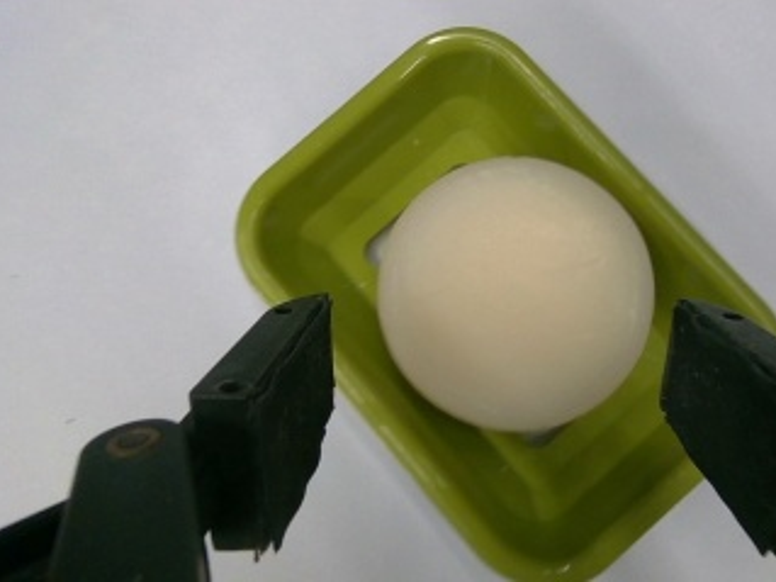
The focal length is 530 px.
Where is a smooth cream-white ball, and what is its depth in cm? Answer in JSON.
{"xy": [516, 293], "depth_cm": 12.2}
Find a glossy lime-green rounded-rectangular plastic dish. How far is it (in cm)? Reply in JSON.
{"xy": [297, 193], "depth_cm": 14.2}
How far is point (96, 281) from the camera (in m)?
0.173
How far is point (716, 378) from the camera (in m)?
0.083
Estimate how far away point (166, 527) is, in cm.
5.2
